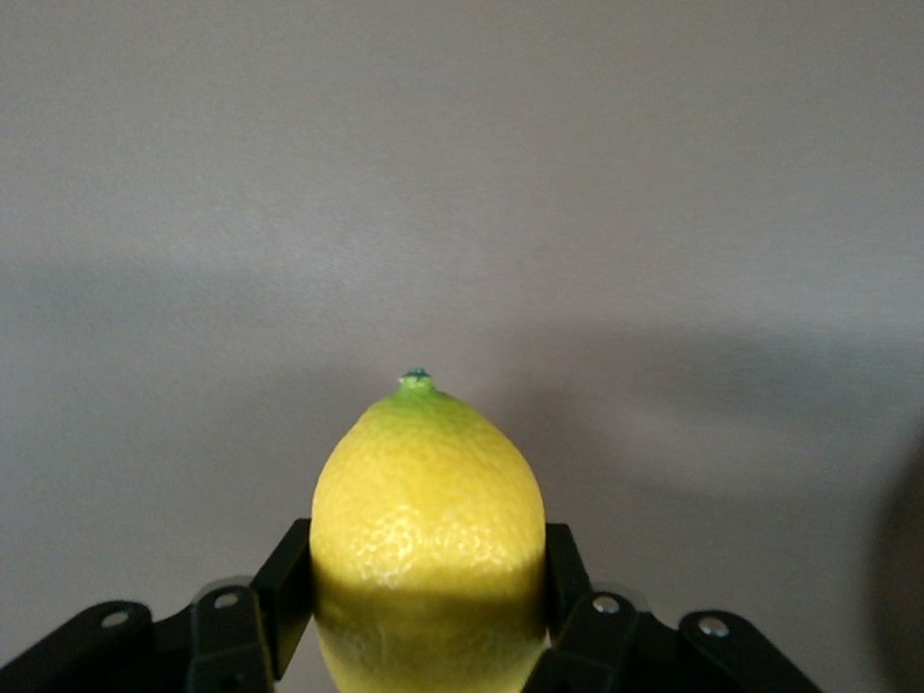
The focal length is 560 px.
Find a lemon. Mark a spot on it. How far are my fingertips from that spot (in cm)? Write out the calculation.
Where the fingertips would meet: pixel (431, 564), depth ~ 16.4 cm
Lemon: pixel (428, 516), depth ~ 12.5 cm
Forward = object depth - fingertip depth = 12.5 - 16.4 = -3.9 cm
Right of the fingertips ~ 0.2 cm
Down from the fingertips ~ -2.6 cm
Distance = sqrt(forward**2 + right**2 + down**2) = sqrt((-3.9)**2 + 0.2**2 + (-2.6)**2) = 4.7 cm
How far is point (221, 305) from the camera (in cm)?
23.0
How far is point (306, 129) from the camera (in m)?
0.221
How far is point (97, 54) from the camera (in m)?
0.227
